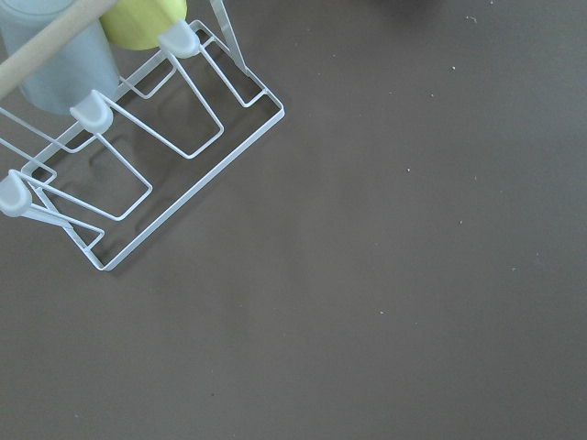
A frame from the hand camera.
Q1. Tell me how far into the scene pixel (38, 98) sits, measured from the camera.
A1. 0.315 meters.

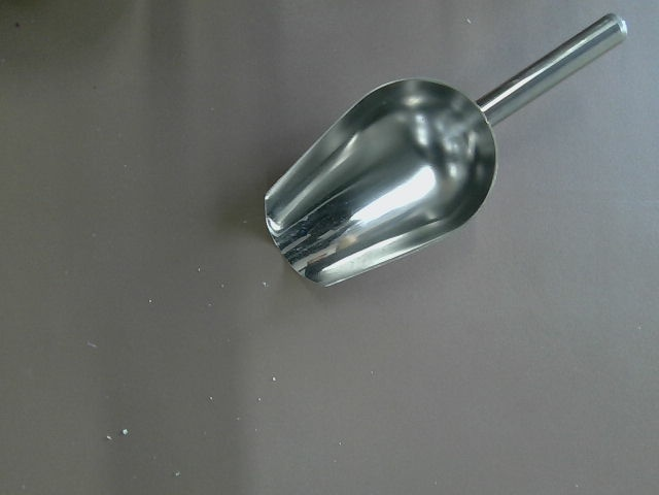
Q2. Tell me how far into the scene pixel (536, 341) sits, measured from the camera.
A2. 0.323 meters.

